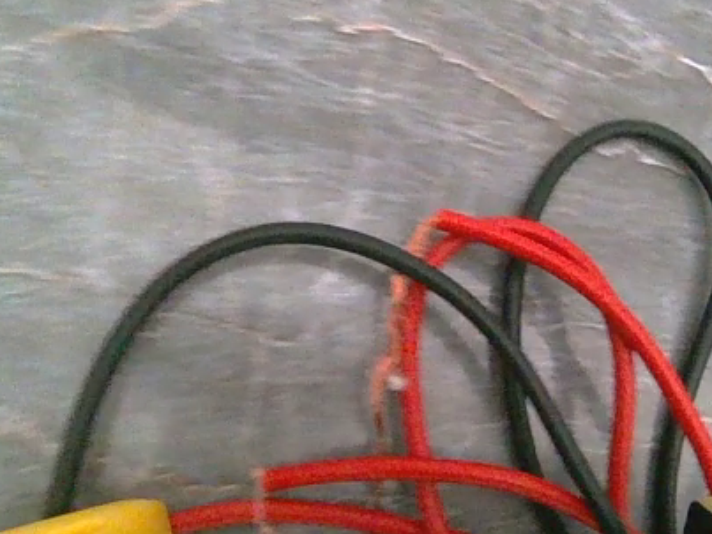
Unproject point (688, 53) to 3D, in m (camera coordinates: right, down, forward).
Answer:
(0.062, -0.040, 0.125)

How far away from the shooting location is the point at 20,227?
4.06 inches

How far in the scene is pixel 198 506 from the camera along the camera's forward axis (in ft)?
0.329

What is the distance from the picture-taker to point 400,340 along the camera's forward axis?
109 mm

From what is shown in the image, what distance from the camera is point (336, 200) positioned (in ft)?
0.363

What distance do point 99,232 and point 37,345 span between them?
0.059 ft

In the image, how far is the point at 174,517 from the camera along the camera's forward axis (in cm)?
9.9

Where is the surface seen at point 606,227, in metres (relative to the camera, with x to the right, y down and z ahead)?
(0.043, -0.007, 0.117)

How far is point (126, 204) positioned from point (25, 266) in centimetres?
1.6

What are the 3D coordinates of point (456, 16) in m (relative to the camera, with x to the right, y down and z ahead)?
(0.017, -0.043, 0.119)

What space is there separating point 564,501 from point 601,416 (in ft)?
0.053

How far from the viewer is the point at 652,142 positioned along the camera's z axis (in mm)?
121

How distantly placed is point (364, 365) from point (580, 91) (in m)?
0.061

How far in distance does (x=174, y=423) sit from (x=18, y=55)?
5.9cm

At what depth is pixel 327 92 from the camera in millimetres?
113

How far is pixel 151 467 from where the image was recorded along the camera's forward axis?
3.96 inches

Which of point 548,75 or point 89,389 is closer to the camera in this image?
point 89,389

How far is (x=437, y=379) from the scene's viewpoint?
0.109 m

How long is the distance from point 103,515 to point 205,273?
0.119 ft
